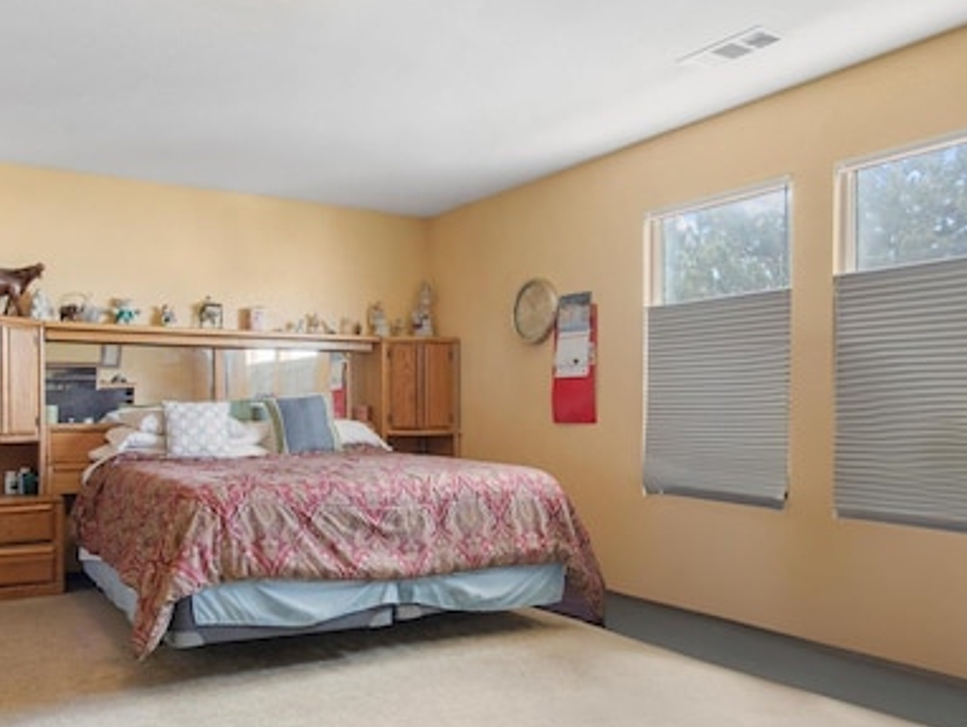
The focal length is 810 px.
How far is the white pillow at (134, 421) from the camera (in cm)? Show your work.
Opposite edges: (104, 419), (164, 419)
Physical size ≈ 37.4 cm
Size in the image = 164 - 104 = 60 px
Distance from the camera = focal length × physical size / size in the image = 810 × 37.4 / 60 = 504.9 cm
